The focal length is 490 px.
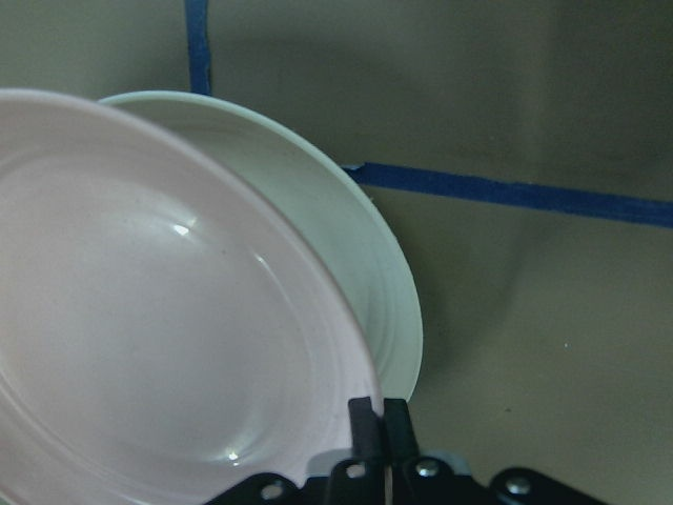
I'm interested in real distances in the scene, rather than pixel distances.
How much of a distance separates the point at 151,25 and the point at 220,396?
15.0cm

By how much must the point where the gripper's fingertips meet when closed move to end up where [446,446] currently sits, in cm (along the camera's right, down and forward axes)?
(4.4, 4.3, 9.5)

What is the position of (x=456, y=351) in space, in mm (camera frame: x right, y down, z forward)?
(55, 45, 227)

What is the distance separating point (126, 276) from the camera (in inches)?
6.74

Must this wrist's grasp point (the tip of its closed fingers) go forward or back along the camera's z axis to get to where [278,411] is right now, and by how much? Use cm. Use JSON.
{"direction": "forward", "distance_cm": 2.3}

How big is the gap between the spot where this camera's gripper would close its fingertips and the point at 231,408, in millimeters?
59

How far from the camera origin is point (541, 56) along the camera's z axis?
6.55 inches

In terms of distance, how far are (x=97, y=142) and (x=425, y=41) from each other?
0.12 m

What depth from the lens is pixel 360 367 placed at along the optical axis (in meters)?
0.15

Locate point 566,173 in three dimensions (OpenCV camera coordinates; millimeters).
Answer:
(84, -30, 181)

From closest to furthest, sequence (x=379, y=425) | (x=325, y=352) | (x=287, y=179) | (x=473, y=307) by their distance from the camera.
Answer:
(x=379, y=425) < (x=325, y=352) < (x=287, y=179) < (x=473, y=307)

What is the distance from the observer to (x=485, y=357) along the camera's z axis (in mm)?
224

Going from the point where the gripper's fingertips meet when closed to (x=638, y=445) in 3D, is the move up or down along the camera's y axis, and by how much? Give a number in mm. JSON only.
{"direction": "down", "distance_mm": 31}

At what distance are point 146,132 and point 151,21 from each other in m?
0.09

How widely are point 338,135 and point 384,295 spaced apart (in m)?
0.07

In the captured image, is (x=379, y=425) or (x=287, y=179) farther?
(x=287, y=179)

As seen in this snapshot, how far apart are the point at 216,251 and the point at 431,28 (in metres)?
0.11

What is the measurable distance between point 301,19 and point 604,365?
189 mm

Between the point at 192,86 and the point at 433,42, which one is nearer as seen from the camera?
the point at 433,42

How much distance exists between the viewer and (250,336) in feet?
0.57

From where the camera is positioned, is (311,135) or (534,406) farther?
(534,406)

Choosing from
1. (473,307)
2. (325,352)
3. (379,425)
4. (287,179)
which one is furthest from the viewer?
(473,307)

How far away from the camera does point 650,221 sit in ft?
0.59

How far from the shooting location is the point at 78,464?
0.21 metres

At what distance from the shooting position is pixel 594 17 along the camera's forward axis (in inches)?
6.20

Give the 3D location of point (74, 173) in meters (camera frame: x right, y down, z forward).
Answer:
(-0.087, -0.027, 0.160)

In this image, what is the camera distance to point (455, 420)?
24.6 centimetres
